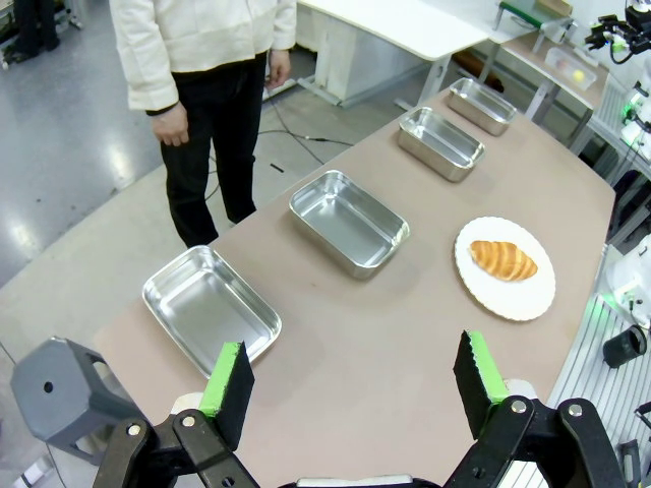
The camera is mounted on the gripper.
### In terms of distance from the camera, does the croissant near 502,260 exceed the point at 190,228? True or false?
false

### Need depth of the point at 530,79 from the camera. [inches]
110.6 in

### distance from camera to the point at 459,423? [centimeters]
47.9 cm

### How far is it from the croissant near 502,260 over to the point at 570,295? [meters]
0.199 m

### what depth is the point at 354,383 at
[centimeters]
49.8 cm

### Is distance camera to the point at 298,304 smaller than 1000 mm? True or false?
true

